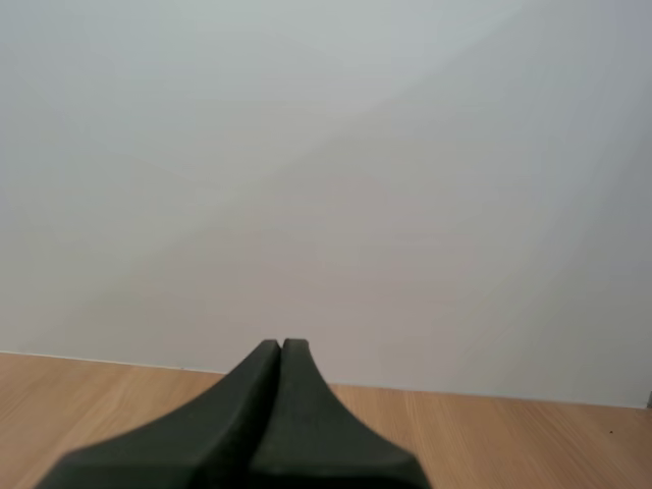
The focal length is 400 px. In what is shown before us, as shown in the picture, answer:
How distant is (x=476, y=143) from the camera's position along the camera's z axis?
426mm

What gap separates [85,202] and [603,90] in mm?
583

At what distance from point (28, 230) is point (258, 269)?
0.28 m

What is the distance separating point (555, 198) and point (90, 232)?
541mm

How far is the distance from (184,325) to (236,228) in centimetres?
14.5

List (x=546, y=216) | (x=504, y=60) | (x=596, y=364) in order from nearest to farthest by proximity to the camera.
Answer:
1. (x=504, y=60)
2. (x=546, y=216)
3. (x=596, y=364)

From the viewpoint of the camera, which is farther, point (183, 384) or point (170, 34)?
point (183, 384)

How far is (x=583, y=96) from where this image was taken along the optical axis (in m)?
0.41

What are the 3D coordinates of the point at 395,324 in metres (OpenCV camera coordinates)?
(0.083, 0.093, 0.486)

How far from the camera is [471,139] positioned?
425mm

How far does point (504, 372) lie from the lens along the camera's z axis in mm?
496

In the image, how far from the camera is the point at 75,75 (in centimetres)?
41.9

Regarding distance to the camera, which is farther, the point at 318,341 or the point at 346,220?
the point at 318,341

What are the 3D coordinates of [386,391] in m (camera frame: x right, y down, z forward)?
(0.073, 0.180, 0.496)

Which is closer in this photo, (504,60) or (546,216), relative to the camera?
(504,60)

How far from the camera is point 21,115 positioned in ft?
1.42

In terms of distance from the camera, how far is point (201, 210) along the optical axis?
45.7 cm

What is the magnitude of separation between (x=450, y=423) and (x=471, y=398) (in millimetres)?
67

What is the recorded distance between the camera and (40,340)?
510mm

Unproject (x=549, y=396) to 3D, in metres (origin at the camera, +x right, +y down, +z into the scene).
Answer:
(0.284, 0.191, 0.503)

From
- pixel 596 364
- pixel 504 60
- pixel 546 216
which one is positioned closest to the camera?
pixel 504 60

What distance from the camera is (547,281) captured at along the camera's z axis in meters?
0.47

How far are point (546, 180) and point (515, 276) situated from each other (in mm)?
114
